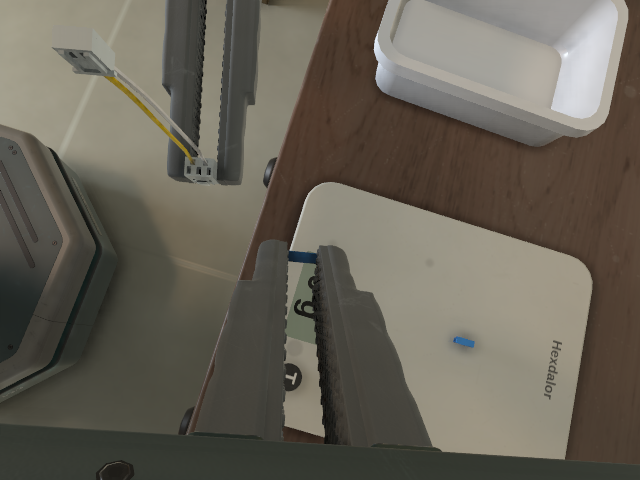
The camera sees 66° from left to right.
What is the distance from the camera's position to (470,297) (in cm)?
35.1

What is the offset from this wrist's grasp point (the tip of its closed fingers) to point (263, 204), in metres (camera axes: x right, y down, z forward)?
(-0.034, -0.039, 0.160)

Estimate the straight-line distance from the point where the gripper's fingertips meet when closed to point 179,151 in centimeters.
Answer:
8.8

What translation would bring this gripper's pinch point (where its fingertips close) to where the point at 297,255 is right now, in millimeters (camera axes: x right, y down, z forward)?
(-1, -6, -4)

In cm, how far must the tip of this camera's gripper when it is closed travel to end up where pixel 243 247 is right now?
97.3

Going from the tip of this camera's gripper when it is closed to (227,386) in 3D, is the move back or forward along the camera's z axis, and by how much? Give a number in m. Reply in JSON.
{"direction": "back", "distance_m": 0.103}

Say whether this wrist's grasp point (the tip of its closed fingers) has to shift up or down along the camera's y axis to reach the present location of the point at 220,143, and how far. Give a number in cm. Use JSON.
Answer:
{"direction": "up", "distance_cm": 6.0}

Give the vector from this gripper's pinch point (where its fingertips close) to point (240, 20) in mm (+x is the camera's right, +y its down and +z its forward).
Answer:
(-31, -120, 36)

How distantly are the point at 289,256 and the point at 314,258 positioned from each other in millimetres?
10

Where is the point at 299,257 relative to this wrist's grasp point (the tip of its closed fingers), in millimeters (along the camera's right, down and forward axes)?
(0, -5, -4)

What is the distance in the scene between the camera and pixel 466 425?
1.092 feet

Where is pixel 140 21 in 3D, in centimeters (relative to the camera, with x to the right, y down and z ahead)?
(-45.3, -55.2, 125.4)

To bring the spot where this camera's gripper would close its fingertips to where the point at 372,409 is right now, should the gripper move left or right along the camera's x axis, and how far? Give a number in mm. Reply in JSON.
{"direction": "right", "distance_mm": 19}

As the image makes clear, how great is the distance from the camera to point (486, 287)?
354 mm

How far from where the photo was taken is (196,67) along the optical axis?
24.4 centimetres

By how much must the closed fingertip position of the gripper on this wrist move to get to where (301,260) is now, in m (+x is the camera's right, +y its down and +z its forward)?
(0.001, -0.004, -0.004)

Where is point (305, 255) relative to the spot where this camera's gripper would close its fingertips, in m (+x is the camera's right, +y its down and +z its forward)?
(0.002, -0.006, -0.004)

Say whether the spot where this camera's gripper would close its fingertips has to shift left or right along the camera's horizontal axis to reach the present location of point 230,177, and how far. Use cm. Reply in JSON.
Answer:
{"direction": "left", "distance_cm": 3.6}
